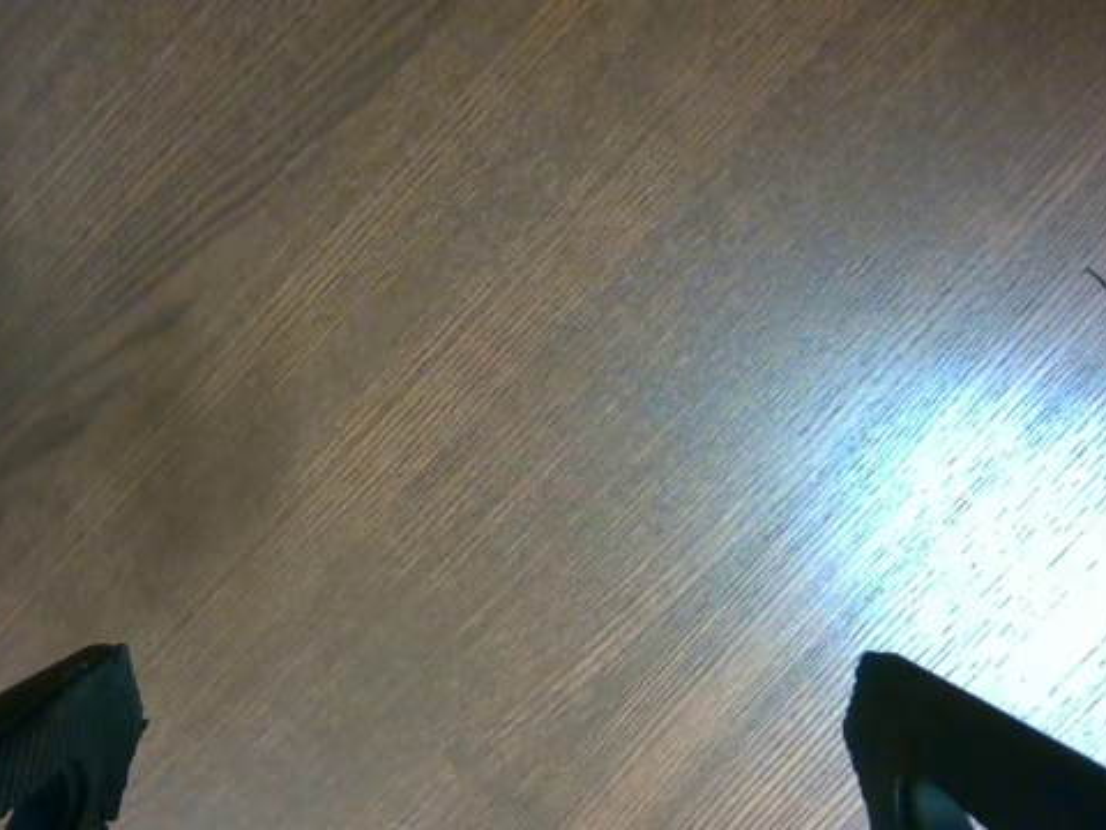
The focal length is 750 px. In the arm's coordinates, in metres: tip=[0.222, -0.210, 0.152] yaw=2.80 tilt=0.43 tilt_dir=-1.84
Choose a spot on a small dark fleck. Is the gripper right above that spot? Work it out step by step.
Small dark fleck: pixel (1097, 277)
Going straight down, the gripper lands at: (502, 513)
Gap right in the image: about 0.197 m
Gap up in the image: about 0.082 m
Image right, in the arm's axes = (cos(yaw), sin(yaw)) = (cos(2.80), sin(2.80)) = (-0.942, 0.335)
Image up, in the arm's axes = (-sin(yaw), cos(yaw)) = (-0.335, -0.942)
Move = gap right * image right + gap up * image up = 0.197 * (-0.942, 0.335) + 0.082 * (-0.335, -0.942) = (-0.213, -0.011) m
Goal = tip + move = (0.222, -0.210) + (-0.213, -0.011) = (0.009, -0.221) m
Distance to move = sqrt((-0.213)^2 + (-0.011)^2) = 0.213 m
Lined up (within 0.02 m)? 0.213 >= 0.02, so no
